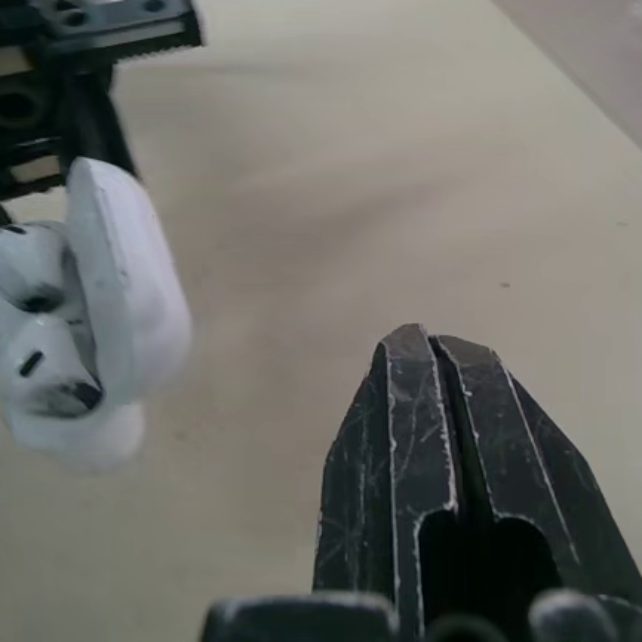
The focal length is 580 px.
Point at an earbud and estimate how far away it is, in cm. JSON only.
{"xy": [24, 257], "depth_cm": 10.5}
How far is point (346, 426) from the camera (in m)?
0.071
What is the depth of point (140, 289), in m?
0.096
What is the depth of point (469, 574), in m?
0.062
